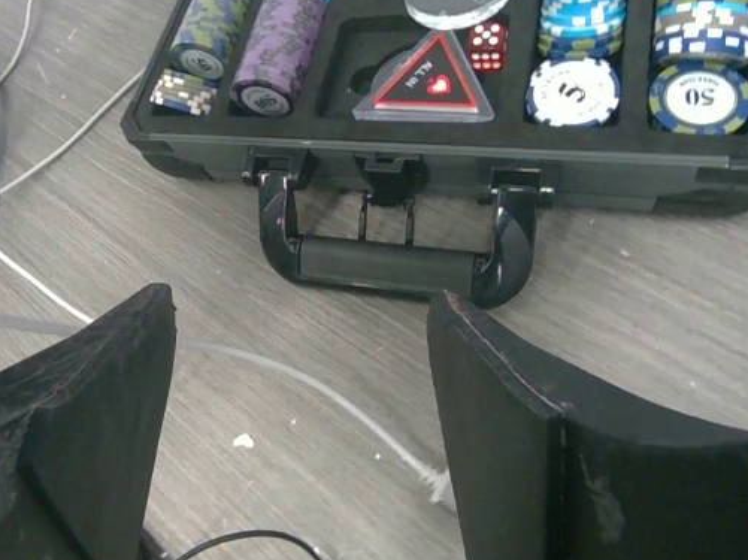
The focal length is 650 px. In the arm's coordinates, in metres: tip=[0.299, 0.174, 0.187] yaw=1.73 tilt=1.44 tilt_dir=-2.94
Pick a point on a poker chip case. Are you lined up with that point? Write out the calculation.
Poker chip case: pixel (527, 166)
Spot straight below the gripper: (418, 461)
Error right in the picture ≈ 0.067 m
Error up in the picture ≈ 0.110 m
Picture right, in the arm's axes = (cos(yaw), sin(yaw)) = (cos(1.73), sin(1.73)) = (-0.159, 0.987)
Picture up, in the arm's axes = (-sin(yaw), cos(yaw)) = (-0.987, -0.159)
Move = error right × picture right + error up × picture up = 0.067 × (-0.159, 0.987) + 0.110 × (-0.987, -0.159) = (-0.119, 0.049) m
New position = tip + move = (0.299, 0.174) + (-0.119, 0.049) = (0.180, 0.223) m
Distance to move = √((-0.119)² + 0.049²) = 0.129 m
Lined up (within 0.02 m)? 0.129 ≥ 0.02, so no
